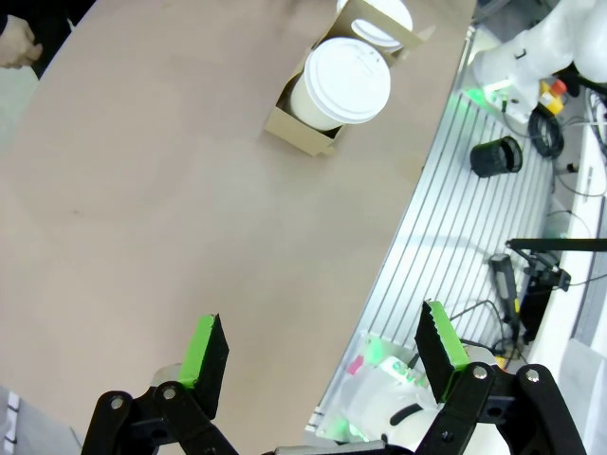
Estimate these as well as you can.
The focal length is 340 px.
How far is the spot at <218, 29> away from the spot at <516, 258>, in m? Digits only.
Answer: 0.832
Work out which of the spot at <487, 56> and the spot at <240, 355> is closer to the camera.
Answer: spot at <240, 355>
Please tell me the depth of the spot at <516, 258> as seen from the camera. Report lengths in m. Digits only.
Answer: 0.763
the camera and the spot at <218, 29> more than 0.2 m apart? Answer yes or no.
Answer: yes
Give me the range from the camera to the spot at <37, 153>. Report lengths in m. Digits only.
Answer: 0.387
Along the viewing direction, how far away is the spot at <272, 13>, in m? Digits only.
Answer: 0.472
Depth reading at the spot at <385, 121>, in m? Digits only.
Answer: 0.517
